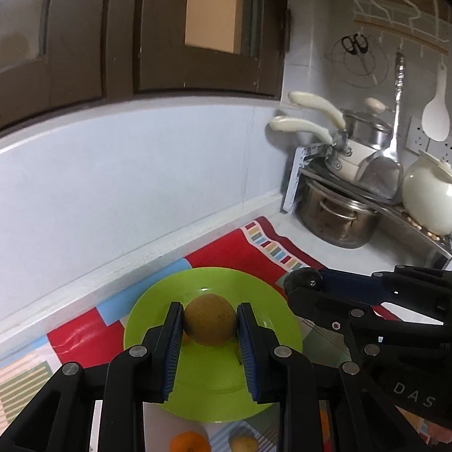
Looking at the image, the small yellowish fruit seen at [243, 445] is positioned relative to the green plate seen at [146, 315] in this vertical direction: down.
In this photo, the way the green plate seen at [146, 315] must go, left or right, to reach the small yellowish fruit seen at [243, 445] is right.
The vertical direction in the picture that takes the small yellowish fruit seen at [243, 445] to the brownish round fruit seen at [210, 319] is up.
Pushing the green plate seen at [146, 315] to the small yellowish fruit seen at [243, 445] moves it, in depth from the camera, closer
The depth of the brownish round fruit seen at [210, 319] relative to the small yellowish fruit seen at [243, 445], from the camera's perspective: closer.
